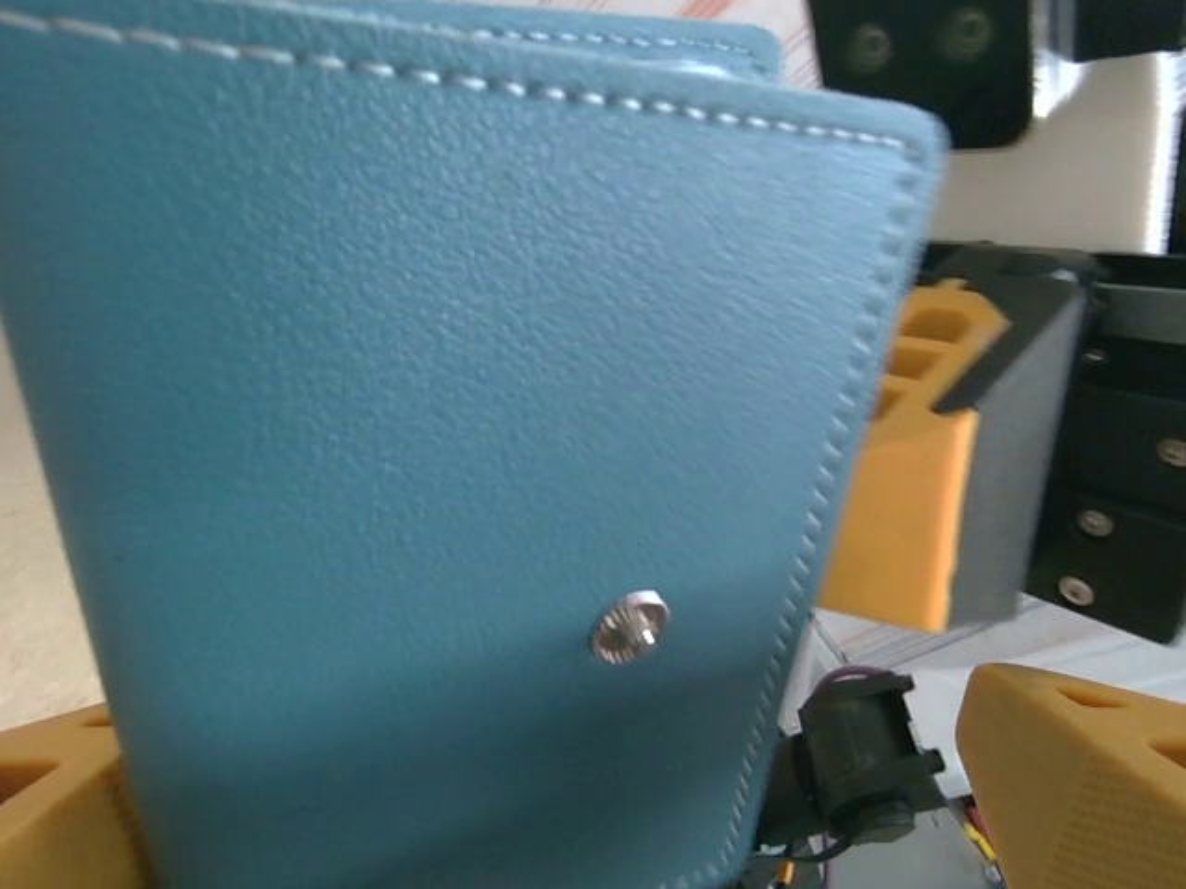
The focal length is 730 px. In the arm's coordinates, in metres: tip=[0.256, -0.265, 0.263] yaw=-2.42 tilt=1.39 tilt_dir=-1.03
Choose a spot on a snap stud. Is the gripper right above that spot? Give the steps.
Snap stud: pixel (630, 630)
Where the gripper would land: (591, 703)
Offset right in the picture ≈ -0.015 m (measured in the arm's xy plane; from this camera angle, the point appears right of the landing spot)
Offset up in the picture ≈ -0.007 m (measured in the arm's xy plane; from this camera angle, the point appears above the landing spot)
Picture right, in the arm's axes = (cos(yaw), sin(yaw)) = (cos(-2.42), sin(-2.42)) = (-0.751, -0.661)
Picture up, in the arm's axes = (-sin(yaw), cos(yaw)) = (0.661, -0.751)
Move = offset right × picture right + offset up × picture up = -0.015 × (-0.751, -0.661) + (-0.007) × (0.661, -0.751) = (0.007, 0.015) m
Target = tip + move = (0.256, -0.265) + (0.007, 0.015) = (0.263, -0.250) m
Length of the move = √(0.007² + 0.015²) = 0.017 m
Lined up (within 0.02 m)? 0.017 < 0.02, so yes
